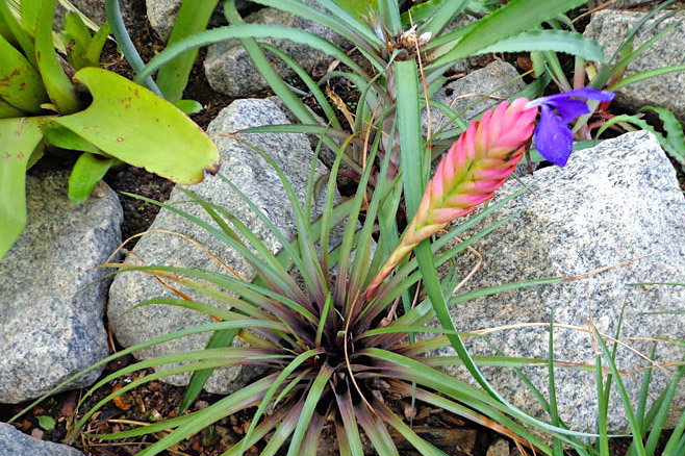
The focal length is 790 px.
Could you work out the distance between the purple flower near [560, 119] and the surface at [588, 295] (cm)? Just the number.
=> 27.0
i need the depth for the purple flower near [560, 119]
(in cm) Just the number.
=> 51.7
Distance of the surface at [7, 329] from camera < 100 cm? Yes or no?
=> Yes
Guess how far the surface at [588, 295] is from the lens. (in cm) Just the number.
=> 75.1
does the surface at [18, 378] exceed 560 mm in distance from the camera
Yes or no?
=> Yes
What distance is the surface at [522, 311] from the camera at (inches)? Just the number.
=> 30.1
